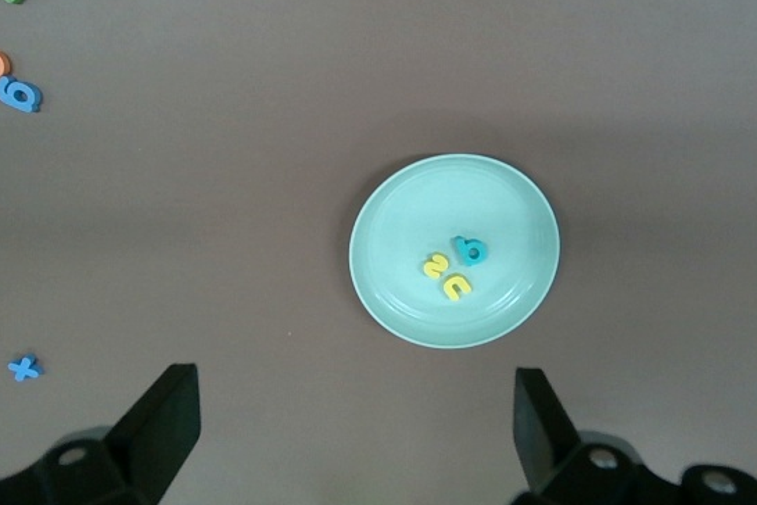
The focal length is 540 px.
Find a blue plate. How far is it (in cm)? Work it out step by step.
Pixel: (447, 196)
Opposite edges: (350, 251), (558, 251)
Size in pixels = 558 − 350 = 208 px
Real size ≈ 19.7 cm
Depth = focal length × real size ÷ size in pixels = 540 × 19.7 ÷ 208 = 51.1 cm
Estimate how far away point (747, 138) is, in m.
0.508
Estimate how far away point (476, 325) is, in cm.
53.9
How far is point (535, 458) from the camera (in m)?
0.126
